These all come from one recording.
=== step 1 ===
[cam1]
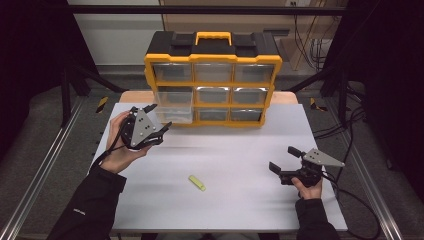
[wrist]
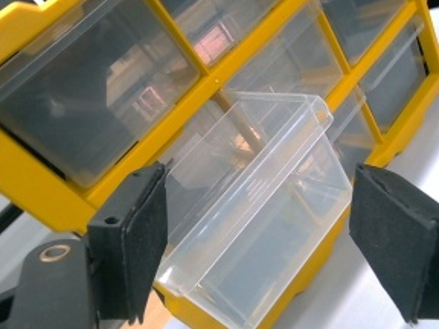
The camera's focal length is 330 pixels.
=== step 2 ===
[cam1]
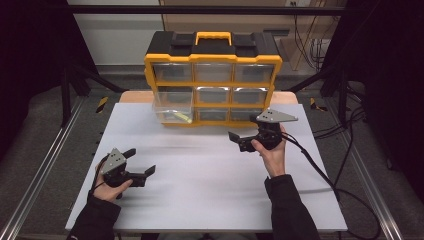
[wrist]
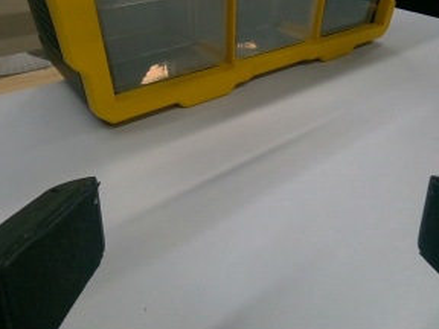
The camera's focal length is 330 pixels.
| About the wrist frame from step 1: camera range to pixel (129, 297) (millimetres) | 74 |
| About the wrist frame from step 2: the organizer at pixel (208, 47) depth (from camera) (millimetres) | 300 |
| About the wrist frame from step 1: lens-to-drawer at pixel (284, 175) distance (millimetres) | 161 |
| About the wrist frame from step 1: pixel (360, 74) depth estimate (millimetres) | 318 |
